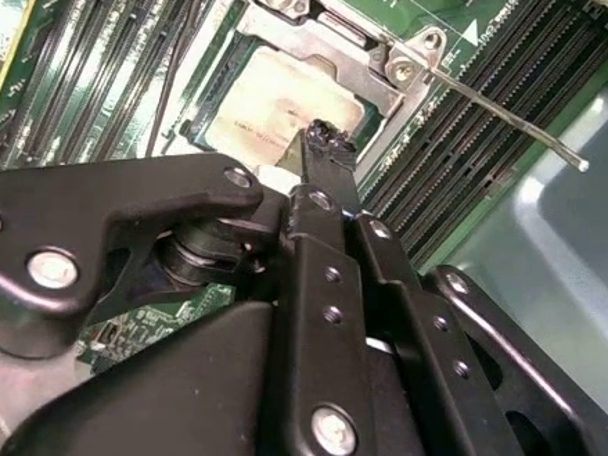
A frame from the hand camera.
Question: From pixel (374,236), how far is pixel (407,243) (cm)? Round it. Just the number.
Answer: 9

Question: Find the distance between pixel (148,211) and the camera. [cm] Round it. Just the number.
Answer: 9

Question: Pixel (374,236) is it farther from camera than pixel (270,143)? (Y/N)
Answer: N

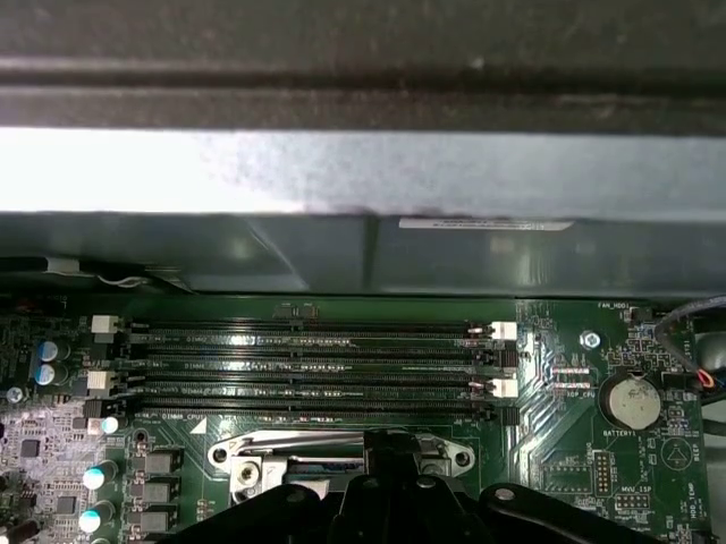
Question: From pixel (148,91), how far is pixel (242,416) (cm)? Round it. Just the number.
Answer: 16

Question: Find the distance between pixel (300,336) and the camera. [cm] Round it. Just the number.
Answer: 18

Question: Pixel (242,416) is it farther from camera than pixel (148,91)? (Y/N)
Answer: Y

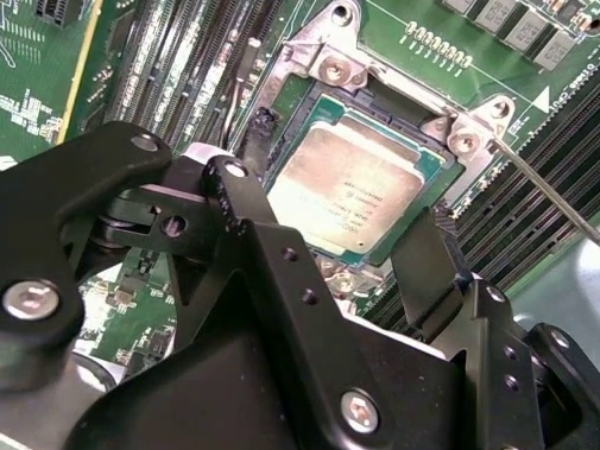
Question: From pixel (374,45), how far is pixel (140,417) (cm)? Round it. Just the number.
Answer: 11

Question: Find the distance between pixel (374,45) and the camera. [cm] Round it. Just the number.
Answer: 13

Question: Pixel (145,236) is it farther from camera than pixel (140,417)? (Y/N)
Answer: Y

